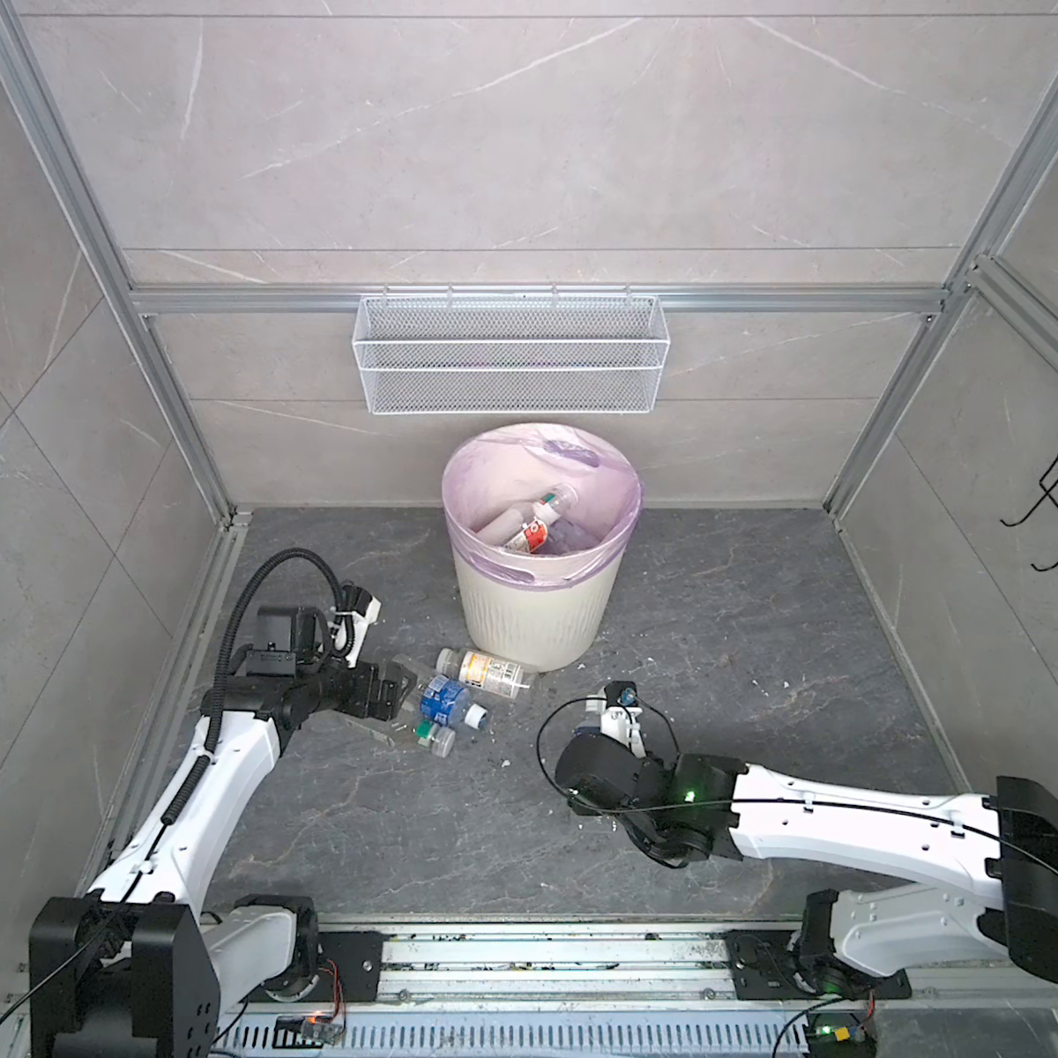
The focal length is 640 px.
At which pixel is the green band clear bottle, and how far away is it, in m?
(442, 741), 0.886 m
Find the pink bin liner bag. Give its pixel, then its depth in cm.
(525, 503), 97.9 cm
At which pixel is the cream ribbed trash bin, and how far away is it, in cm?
(561, 629), 90.0 cm
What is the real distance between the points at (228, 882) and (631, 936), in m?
0.510
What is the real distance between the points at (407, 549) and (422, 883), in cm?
56.1
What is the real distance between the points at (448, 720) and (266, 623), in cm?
35.0
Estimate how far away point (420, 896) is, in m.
0.803
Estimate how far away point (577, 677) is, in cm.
100.5
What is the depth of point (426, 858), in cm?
83.3
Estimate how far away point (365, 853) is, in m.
0.837
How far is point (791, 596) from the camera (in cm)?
110.3
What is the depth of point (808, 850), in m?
0.511
